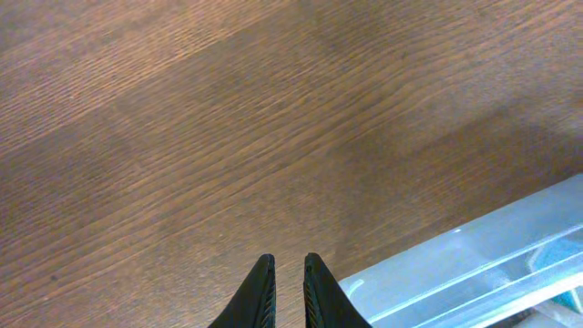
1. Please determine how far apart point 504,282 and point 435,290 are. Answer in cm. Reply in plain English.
In the real scene, point 504,282 and point 435,290 are separated by 4.5cm, point to point.
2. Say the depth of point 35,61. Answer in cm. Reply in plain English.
The camera depth at point 35,61 is 20.5cm.
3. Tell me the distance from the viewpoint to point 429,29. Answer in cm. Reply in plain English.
The camera sees point 429,29 at a depth of 20.7cm.
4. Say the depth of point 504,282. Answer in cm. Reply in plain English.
The distance between the lens and point 504,282 is 19.4cm.
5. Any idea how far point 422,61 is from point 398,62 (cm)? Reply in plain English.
As the crow flies, point 422,61 to point 398,62 is 1.7cm.
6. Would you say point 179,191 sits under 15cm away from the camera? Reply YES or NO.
NO
